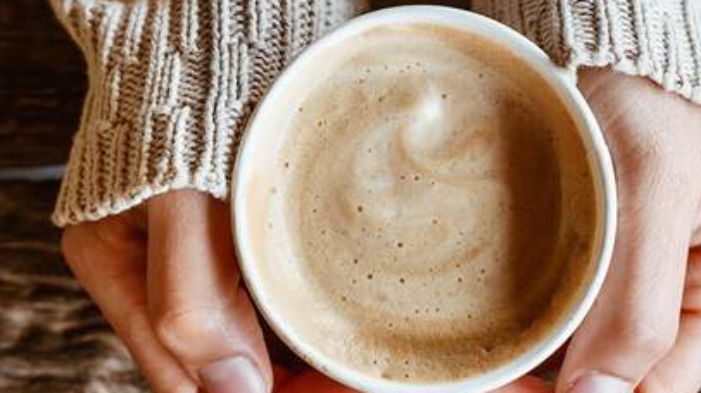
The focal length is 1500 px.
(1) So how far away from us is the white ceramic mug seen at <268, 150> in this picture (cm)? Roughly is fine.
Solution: Approx. 34 centimeters.
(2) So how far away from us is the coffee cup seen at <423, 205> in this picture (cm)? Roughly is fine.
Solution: Approx. 35 centimeters.
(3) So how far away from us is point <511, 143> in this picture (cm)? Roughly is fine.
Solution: Approx. 35 centimeters.
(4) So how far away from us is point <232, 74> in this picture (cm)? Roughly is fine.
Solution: Approx. 37 centimeters.
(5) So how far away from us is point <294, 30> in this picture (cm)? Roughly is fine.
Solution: Approx. 38 centimeters.
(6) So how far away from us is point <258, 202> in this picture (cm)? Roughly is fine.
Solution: Approx. 34 centimeters.
